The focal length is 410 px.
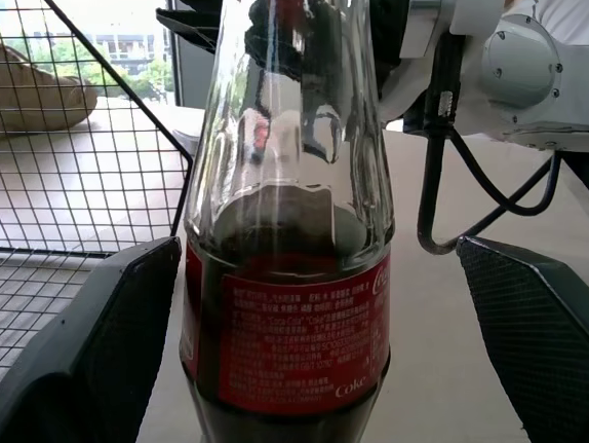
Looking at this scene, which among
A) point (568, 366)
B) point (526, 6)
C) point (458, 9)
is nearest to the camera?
point (568, 366)

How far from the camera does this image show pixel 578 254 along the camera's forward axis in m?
0.280

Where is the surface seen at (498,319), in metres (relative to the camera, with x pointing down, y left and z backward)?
(0.019, -0.040, -0.080)

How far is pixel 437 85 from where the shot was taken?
170 millimetres

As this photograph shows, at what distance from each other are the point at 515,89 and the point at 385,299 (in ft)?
0.630

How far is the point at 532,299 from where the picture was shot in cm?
7.2

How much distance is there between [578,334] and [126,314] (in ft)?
0.240

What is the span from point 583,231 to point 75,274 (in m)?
0.361

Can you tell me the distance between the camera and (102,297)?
68mm

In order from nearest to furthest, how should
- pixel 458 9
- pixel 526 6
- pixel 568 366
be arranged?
pixel 568 366
pixel 458 9
pixel 526 6

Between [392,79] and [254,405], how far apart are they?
15.6cm

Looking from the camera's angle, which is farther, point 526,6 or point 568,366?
point 526,6

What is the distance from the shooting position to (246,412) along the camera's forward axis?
2.78 inches

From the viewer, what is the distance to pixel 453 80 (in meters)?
0.168

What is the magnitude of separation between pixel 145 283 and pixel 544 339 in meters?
0.072

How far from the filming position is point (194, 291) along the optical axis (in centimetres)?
7.4

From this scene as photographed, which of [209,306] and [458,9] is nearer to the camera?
[209,306]

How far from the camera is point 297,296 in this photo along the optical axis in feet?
0.217

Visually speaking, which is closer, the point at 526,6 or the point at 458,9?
the point at 458,9

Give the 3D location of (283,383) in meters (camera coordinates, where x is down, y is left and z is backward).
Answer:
(0.028, 0.002, -0.069)

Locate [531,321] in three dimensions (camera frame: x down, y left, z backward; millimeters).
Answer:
(17, -41, -71)

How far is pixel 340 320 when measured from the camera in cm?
7.0

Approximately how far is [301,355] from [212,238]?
0.082 ft
